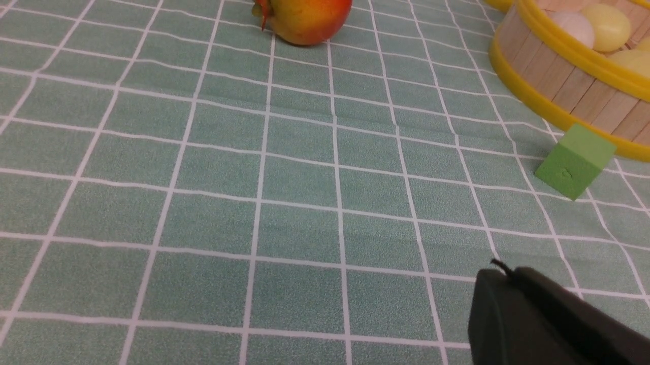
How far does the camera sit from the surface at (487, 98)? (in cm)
40.0 centimeters.

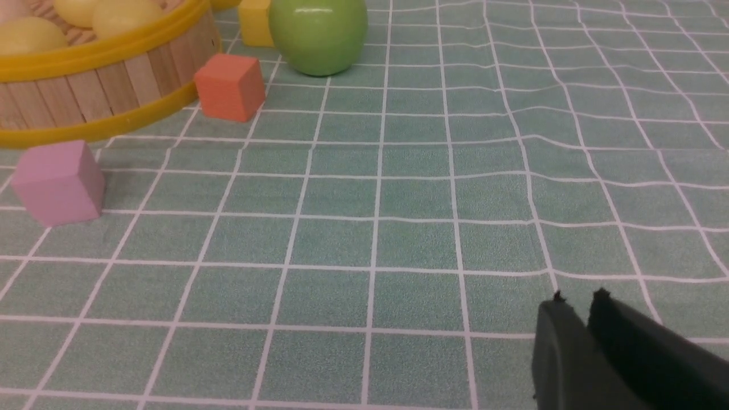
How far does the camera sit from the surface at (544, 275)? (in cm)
24.5 centimeters.

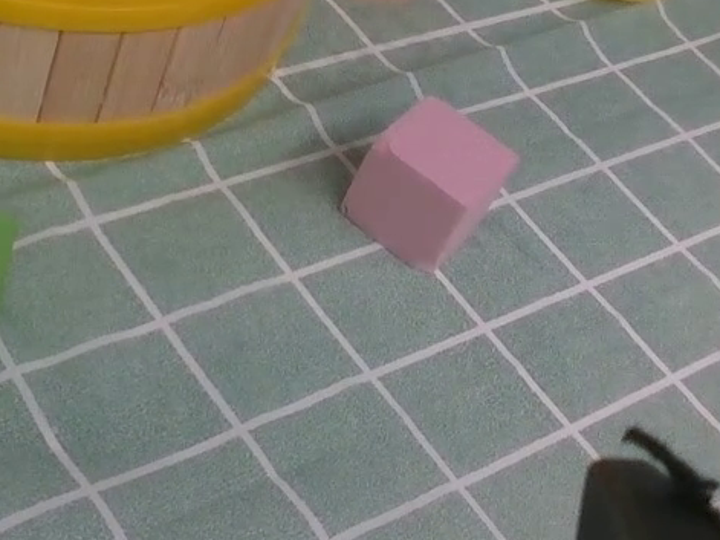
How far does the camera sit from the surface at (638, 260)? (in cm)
48.2 centimeters.

